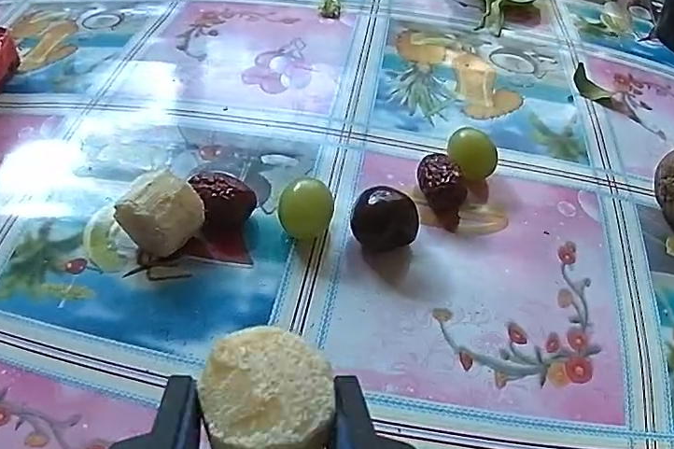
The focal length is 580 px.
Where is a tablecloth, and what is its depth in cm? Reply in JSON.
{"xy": [499, 326], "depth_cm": 21.1}
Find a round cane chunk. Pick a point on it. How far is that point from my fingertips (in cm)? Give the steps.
Where the fingertips would meet: pixel (263, 409), depth ≈ 12.9 cm
Round cane chunk: pixel (266, 412), depth ≈ 10.7 cm
Forward = object depth − fingertip depth = 10.7 − 12.9 = -2.2 cm
Right of the fingertips ≈ 0.0 cm
Down from the fingertips ≈ -0.6 cm
Distance = √(forward² + right² + down²) = √((-2.2)² + 0.0² + (-0.6)²) = 2.3 cm
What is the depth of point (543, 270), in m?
0.227
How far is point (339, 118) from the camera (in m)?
0.295
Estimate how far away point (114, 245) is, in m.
0.247
